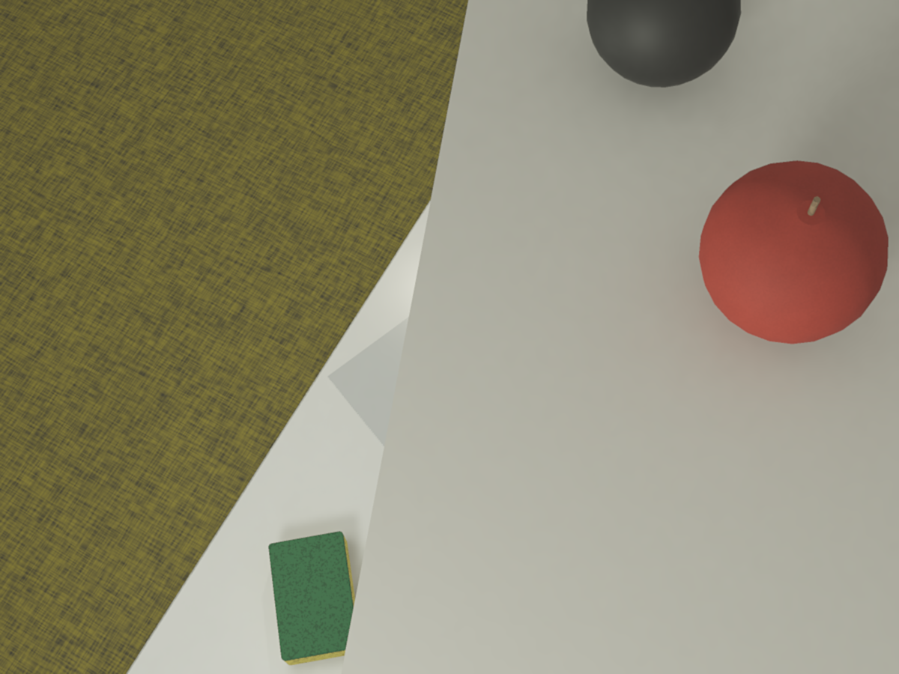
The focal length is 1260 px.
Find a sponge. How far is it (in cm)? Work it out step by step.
Pixel: (312, 596)
Edge pixels: (307, 537), (321, 659)
Apparent span = √((321 - 307)² + (659 - 537)²) = 123 px
Real span ≈ 11.2 cm
Depth = focal length · real span / apparent span = 1260 · 11.2 / 123 = 114.7 cm
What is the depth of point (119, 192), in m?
2.082
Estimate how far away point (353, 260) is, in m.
2.015
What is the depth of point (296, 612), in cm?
114.9
